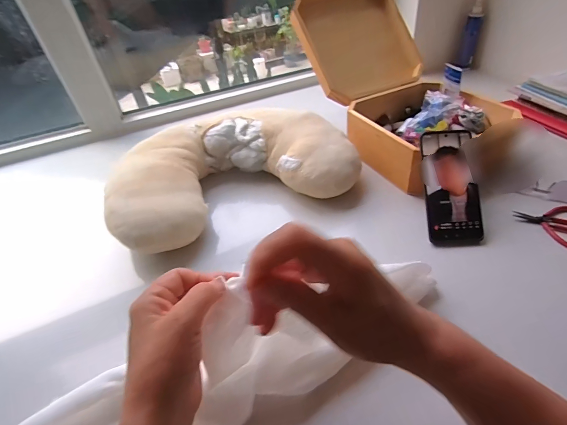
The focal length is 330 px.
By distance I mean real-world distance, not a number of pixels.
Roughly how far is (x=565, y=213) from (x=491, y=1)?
0.69 meters

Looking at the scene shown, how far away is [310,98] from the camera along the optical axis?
904 millimetres

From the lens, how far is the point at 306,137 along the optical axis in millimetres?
568

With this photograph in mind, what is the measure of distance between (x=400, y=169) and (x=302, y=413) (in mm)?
385

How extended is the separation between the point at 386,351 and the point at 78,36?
822mm

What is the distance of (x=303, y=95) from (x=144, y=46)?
0.89 meters

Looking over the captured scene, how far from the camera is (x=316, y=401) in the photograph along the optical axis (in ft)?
1.10

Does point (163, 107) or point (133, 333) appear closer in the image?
point (133, 333)

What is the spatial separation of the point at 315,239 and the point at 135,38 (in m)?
1.53

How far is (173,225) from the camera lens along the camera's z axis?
462mm

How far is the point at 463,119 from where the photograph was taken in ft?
1.99

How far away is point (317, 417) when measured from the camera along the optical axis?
13.18 inches

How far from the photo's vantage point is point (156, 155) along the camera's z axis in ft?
1.81

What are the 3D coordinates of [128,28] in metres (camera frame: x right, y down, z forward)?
(-0.586, -0.705, 1.360)

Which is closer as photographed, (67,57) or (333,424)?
(333,424)

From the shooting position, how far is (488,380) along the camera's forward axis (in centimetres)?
20.9

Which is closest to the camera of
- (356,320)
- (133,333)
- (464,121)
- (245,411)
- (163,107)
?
(356,320)

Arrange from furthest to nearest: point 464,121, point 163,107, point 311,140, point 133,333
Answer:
point 163,107
point 464,121
point 311,140
point 133,333

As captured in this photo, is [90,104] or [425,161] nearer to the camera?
[425,161]

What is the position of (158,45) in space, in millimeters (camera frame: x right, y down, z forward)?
(-522, -709, 1494)

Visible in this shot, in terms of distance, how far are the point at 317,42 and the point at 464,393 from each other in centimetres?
78.6

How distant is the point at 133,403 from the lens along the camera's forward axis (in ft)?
0.71

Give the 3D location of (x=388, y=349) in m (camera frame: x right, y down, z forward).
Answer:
(0.069, 0.088, 0.203)
